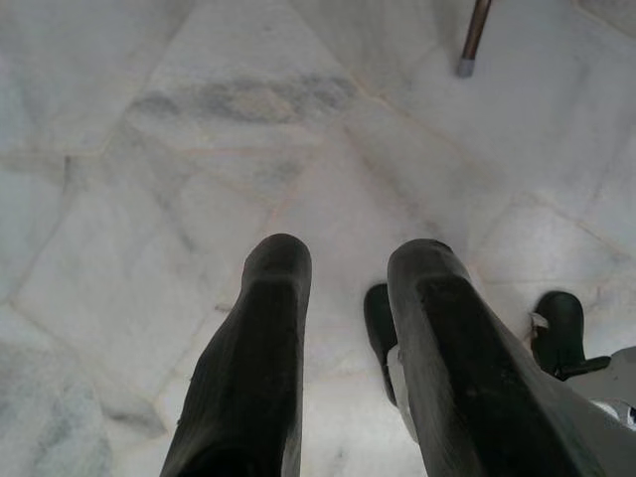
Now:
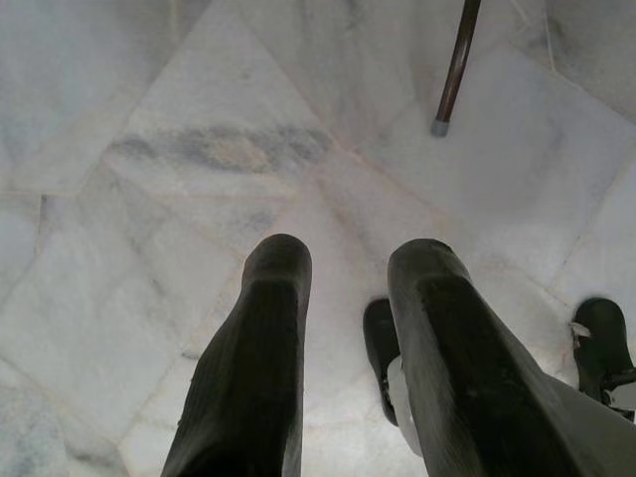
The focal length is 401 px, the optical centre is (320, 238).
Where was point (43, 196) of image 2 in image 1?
[66, 157]
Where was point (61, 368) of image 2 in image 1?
[92, 329]
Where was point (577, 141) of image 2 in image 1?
[603, 76]
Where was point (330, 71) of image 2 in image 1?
[351, 18]
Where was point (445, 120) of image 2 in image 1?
[471, 58]
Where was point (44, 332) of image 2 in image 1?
[73, 294]
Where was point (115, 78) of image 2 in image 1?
[135, 35]
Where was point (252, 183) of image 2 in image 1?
[279, 133]
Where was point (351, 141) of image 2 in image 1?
[376, 87]
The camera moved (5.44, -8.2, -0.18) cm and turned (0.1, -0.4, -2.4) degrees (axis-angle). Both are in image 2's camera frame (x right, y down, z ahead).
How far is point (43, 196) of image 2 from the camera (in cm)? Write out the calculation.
Same point in image 1: (66, 157)
Lens distortion: small
Without the rotation = (66, 157) rotated by (-0.1, 0.4, 2.4) degrees = (74, 148)
Parallax in y = 148 - 196 = -48 px
Pixels from centre = 148 - 238 = -90 px
Depth = (focal length × move down - pixels from centre × move ahead) / parallax = (401 × (-8.2) - (-90) × (-0.18)) / (-48) = (-3288.2 - 16.2) / (-48) = -3304.4 / (-48) = 68.8 cm
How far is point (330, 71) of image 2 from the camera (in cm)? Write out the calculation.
Same point in image 1: (351, 18)
Lens distortion: small
Without the rotation = (351, 18) rotated by (-0.1, 0.4, 2.4) degrees = (363, 20)
Parallax in y = 20 - 71 = -51 px
Pixels from centre = 20 - 238 = -218 px
Depth = (focal length × move down - pixels from centre × move ahead) / parallax = (401 × (-8.2) - (-218) × (-0.18)) / (-51) = (-3288.2 - 39.24) / (-51) = -3327.44 / (-51) = 65.2 cm
